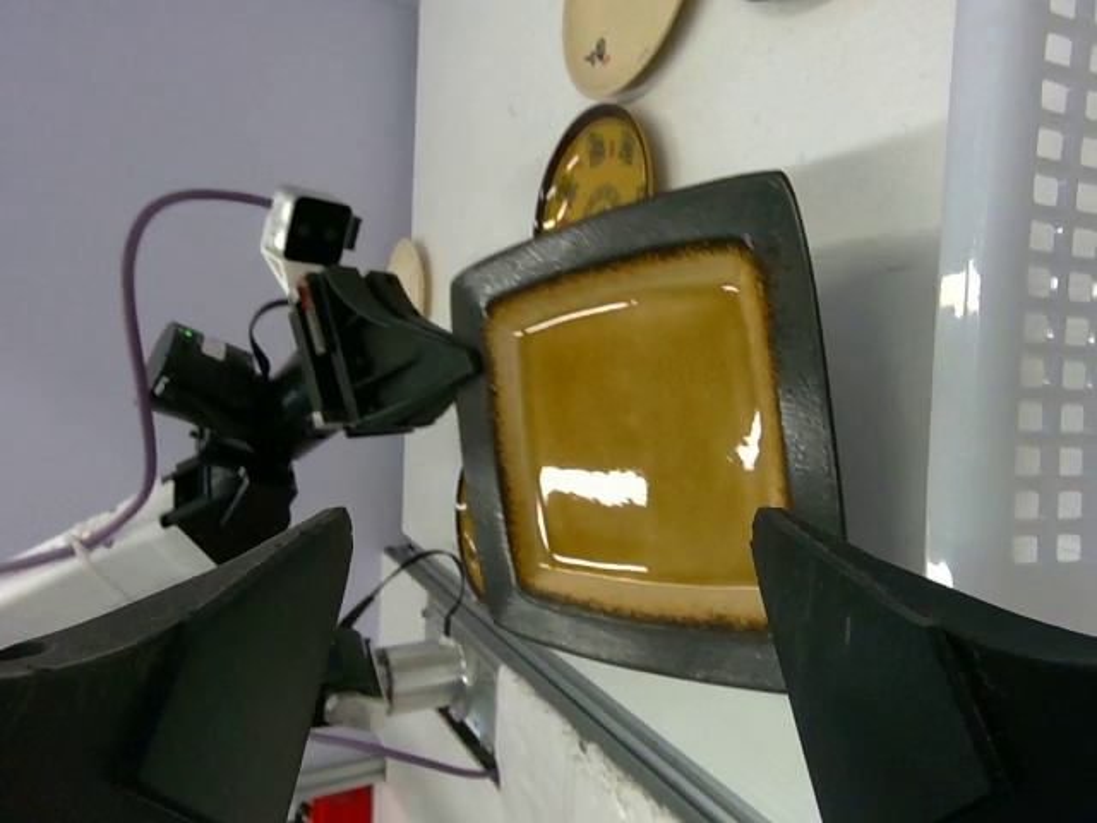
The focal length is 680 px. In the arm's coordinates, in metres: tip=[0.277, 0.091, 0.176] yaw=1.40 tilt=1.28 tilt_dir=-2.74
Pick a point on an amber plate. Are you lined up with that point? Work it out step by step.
Amber plate: pixel (635, 429)
Where the gripper would land if lowered vertically: (1010, 501)
Gap right in the image ≈ -0.108 m
Gap up in the image ≈ 0.031 m
Image right, in the arm's axes = (cos(yaw), sin(yaw)) = (cos(1.40), sin(1.40)) = (0.170, 0.985)
Image up, in the arm's axes = (-sin(yaw), cos(yaw)) = (-0.985, 0.170)
Move = gap right × image right + gap up × image up = -0.108 × (0.170, 0.985) + 0.031 × (-0.985, 0.170) = (-0.049, -0.101) m
New position = tip + move = (0.277, 0.091) + (-0.049, -0.101) = (0.228, -0.010) m
Distance to move = √((-0.049)² + (-0.101)²) = 0.112 m
Lined up (within 0.02 m)? 0.112 ≥ 0.02, so no
